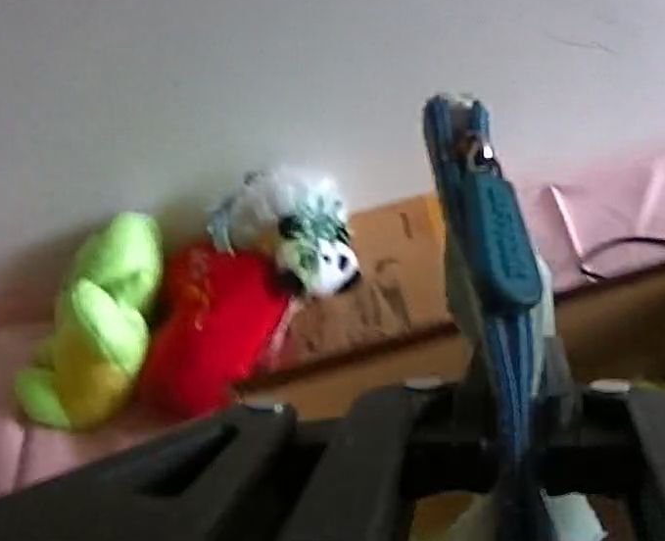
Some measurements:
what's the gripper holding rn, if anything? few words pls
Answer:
a blue zippered pouch
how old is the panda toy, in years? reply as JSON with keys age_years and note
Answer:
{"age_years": null, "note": "can't tell the age from a photo"}
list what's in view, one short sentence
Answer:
There's a zippered pouch in a black gripper, a panda plush, a red plush item, a green and yellow plush, a cardboard box, a dark cable and a pale wall.
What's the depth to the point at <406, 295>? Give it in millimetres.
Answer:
549
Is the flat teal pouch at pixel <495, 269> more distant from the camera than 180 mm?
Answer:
no
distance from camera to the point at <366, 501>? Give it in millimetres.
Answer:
76
